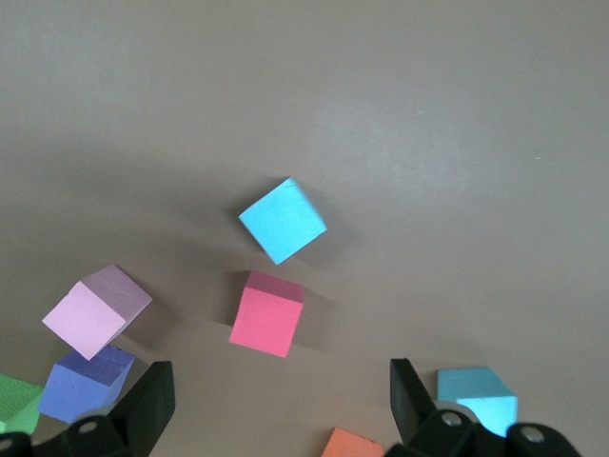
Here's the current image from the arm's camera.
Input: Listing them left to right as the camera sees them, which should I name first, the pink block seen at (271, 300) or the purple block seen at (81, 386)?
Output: the purple block
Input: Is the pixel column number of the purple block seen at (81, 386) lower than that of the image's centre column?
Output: yes
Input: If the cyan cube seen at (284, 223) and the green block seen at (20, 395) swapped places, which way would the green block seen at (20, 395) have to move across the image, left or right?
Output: right
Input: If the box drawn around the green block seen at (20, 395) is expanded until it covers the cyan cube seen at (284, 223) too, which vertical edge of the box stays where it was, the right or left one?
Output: left
